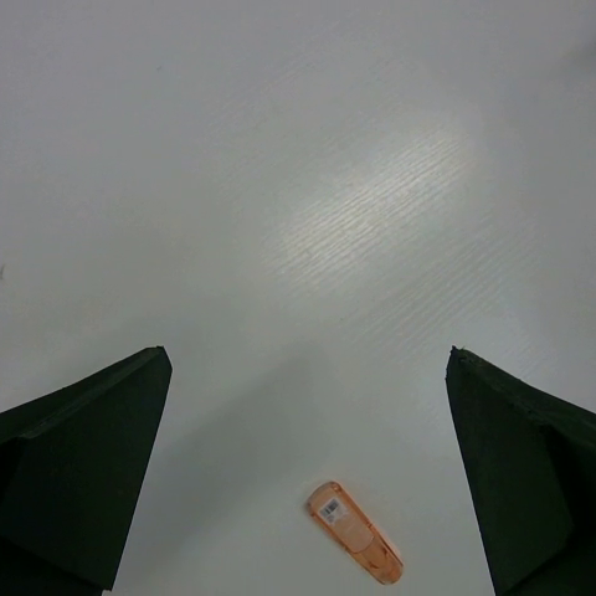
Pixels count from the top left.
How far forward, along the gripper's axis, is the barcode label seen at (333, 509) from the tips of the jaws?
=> About 1.9 cm.
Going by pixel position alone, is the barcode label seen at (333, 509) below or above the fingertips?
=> In the picture, the barcode label seen at (333, 509) is below the fingertips.
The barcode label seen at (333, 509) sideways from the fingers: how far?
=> For the barcode label seen at (333, 509): 1.2 cm to the right.
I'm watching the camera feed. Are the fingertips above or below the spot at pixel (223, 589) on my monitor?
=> The fingertips appear above the spot at pixel (223, 589) in the frame.
